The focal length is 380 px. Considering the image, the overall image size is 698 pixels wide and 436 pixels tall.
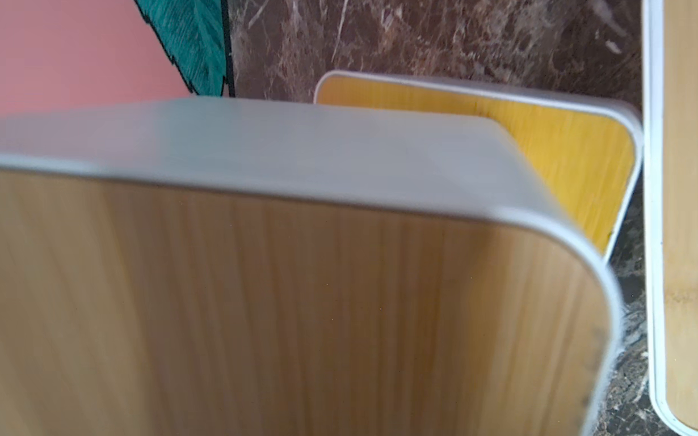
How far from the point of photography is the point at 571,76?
185 mm

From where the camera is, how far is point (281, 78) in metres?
0.321

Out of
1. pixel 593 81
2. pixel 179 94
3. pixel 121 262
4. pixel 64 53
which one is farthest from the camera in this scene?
pixel 179 94

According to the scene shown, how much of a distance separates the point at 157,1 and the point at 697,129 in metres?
0.361

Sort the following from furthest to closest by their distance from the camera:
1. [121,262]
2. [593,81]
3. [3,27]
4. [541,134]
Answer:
[3,27], [593,81], [541,134], [121,262]

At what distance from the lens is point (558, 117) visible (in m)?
0.112

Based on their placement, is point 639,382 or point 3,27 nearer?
point 639,382

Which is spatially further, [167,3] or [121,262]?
[167,3]

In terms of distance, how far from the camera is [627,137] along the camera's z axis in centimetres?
10.1

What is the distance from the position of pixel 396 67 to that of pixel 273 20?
0.378 ft

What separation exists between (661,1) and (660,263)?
0.084 meters

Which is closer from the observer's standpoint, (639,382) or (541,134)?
(541,134)

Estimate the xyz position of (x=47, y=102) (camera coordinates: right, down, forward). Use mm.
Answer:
(-203, -72, 301)

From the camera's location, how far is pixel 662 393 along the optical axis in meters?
0.139

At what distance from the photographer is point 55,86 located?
302mm

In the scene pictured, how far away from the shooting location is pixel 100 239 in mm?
55

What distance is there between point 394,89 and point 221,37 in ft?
0.908

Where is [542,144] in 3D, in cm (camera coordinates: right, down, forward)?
(6.2, -2.2, 11.6)

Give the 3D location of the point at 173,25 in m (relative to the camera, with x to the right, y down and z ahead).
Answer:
(-0.137, -0.142, 0.344)

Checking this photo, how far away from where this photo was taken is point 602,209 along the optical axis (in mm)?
108

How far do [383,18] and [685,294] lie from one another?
21.4cm

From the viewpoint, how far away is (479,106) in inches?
5.03

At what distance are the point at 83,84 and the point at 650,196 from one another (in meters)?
0.360
